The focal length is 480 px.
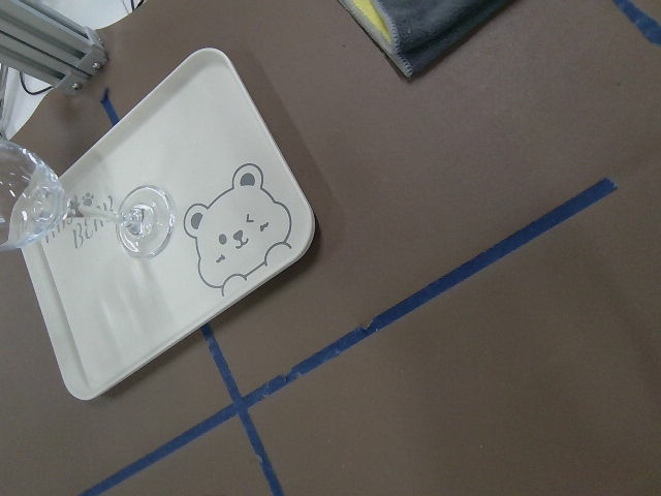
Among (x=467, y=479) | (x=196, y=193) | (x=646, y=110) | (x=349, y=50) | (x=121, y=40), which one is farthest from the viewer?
(x=121, y=40)

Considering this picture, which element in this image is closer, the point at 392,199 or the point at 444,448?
the point at 444,448

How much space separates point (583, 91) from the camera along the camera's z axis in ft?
1.034

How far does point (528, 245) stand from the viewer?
320mm

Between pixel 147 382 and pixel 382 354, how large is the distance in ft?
0.756

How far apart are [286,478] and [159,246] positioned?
0.233 metres

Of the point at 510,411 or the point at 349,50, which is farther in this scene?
the point at 349,50

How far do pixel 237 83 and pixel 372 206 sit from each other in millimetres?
174

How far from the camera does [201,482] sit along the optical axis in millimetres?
406

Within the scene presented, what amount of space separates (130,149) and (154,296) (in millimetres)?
150

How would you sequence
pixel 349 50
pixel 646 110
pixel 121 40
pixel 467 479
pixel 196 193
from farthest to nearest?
pixel 121 40 > pixel 196 193 > pixel 349 50 > pixel 467 479 > pixel 646 110

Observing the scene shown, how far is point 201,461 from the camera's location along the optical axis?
40.8 cm

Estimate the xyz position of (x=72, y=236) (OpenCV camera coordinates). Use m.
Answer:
(-0.270, -0.011, 0.498)

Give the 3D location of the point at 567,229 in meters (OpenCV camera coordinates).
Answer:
(0.154, -0.011, 0.311)

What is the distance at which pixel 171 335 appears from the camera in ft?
1.416

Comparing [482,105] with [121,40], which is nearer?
[482,105]

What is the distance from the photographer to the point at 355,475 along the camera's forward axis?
1.155 feet

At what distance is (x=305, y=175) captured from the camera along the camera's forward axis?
0.394m

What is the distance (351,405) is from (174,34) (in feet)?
1.263

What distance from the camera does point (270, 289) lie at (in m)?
0.397

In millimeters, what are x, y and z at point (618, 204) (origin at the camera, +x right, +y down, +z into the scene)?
(181, -27, 301)

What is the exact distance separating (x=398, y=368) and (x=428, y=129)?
177mm

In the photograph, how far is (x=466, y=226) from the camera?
337mm
